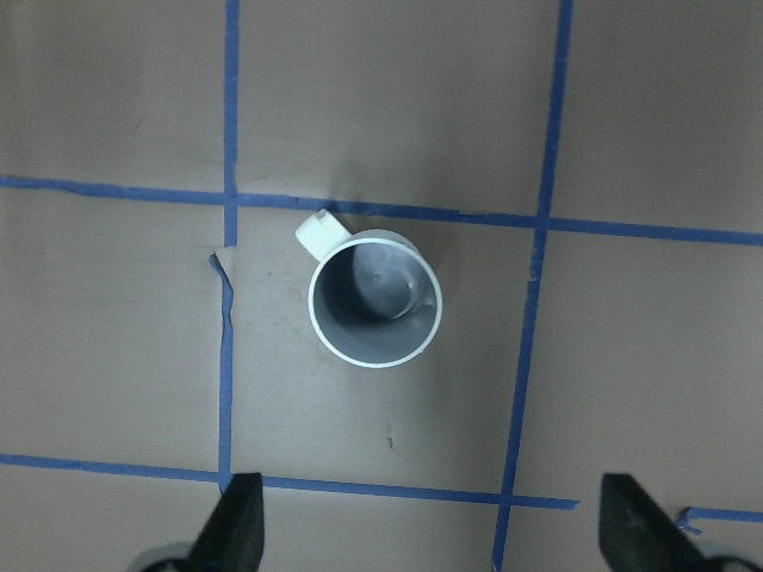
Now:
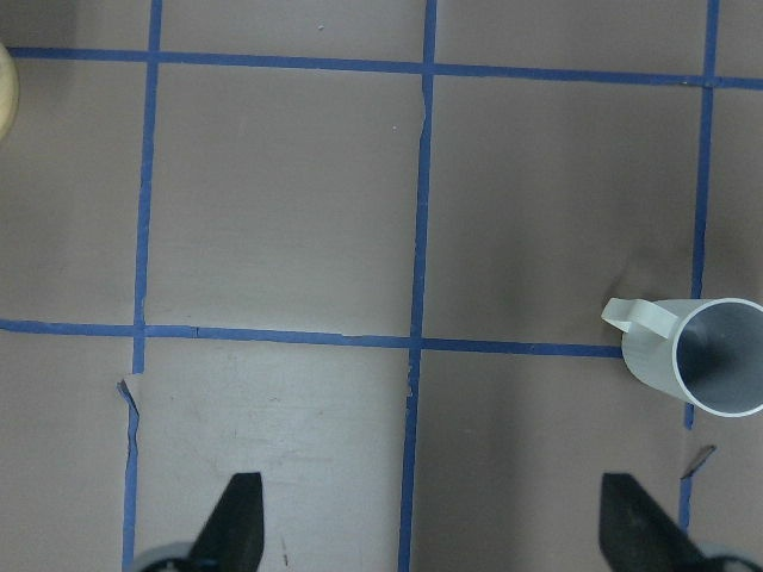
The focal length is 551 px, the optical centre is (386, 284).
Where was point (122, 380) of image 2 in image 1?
[213, 253]
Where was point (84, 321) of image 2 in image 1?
[167, 186]
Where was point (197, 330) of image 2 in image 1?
[296, 200]
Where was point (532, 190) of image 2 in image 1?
[692, 45]
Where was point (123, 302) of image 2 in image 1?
[211, 165]
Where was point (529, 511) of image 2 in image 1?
[642, 400]
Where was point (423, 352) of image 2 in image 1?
[550, 232]
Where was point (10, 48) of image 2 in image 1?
out of view
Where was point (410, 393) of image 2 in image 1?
[533, 277]
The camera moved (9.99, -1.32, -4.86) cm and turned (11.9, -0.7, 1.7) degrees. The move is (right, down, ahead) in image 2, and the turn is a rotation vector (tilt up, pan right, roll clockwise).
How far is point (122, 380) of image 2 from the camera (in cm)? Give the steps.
Same point in image 1: (213, 253)
Lens distortion: small
With the camera's turn undone = (213, 253) rotated by (-11.9, 0.7, -1.7) degrees = (219, 373)
Shift in x = 219 - 122 = 97 px
Pixels from centre = 219 - 386 = -167 px
Depth = (focal length × move right - pixels from centre × move ahead) / shift = (551 × 9.99 - (-167) × (-4.86)) / 97 = (5504.49 - 811.62) / 97 = 4692.87 / 97 = 48.4 cm
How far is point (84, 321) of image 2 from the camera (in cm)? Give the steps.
Same point in image 1: (167, 186)
Lens distortion: small
With the camera's turn undone = (167, 186) rotated by (-11.9, 0.7, -1.7) degrees = (177, 308)
Shift in x = 177 - 84 = 93 px
Pixels from centre = 177 - 386 = -209 px
Depth = (focal length × move right - pixels from centre × move ahead) / shift = (551 × 9.99 - (-209) × (-4.86)) / 93 = (5504.49 - 1015.74) / 93 = 4488.75 / 93 = 48.3 cm
